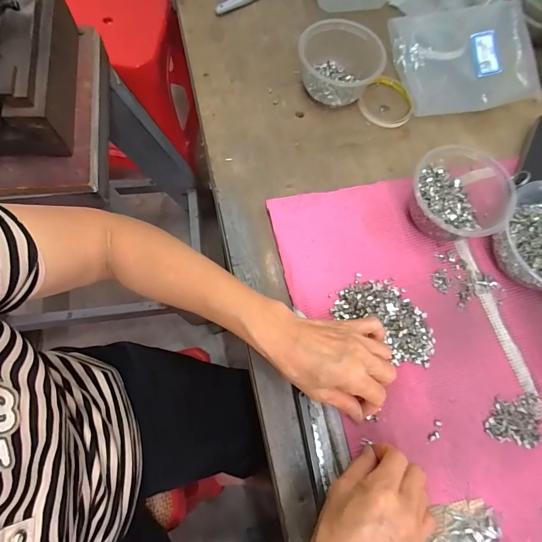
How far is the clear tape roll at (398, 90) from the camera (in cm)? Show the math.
Edge pixels: (368, 85), (408, 121)
Actual size ~ 7.8 cm
Apparent size = sqrt((408 - 368)**2 + (121 - 85)**2) = 54 px
Focal length ~ 350 px
Distance from the camera = focal length * actual size / apparent size = 350 * 7.8 / 54 = 50.6 cm
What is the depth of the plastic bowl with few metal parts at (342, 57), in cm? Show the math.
Edge pixels: (299, 58), (387, 58)
Actual size ~ 12.2 cm
Apparent size = 387 - 299 = 88 px
Distance from the camera = focal length * actual size / apparent size = 350 * 12.2 / 88 = 48.5 cm
